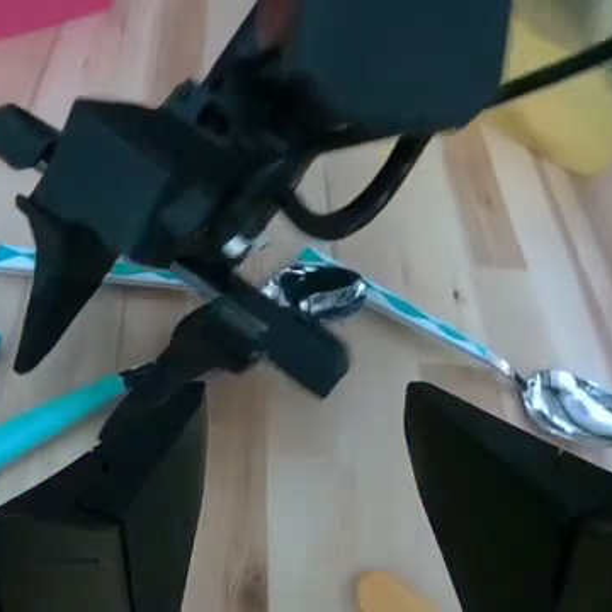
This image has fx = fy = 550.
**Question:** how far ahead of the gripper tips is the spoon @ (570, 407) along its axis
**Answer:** 159mm

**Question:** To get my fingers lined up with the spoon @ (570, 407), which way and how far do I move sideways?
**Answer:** right by 155mm

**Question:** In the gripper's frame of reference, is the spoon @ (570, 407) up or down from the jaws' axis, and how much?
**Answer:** down by 91mm

